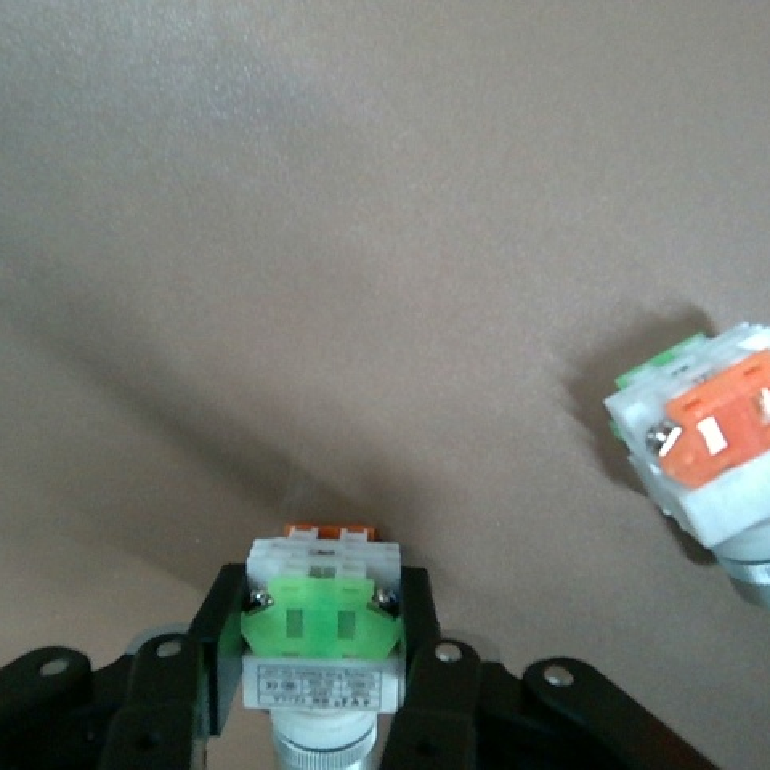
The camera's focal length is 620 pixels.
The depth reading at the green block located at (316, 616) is 14 cm.
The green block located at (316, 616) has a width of 2 cm.
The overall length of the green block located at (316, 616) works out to 4 cm.
